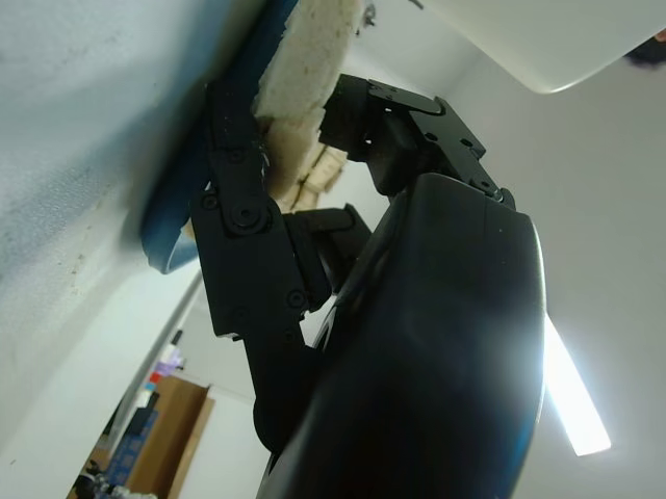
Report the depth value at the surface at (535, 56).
0.177 meters.
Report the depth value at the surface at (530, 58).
0.179 meters.
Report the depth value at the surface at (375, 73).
4.299 meters.
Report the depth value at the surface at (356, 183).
4.138 meters.
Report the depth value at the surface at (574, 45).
0.164 meters.
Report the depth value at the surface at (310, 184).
4.069 meters.
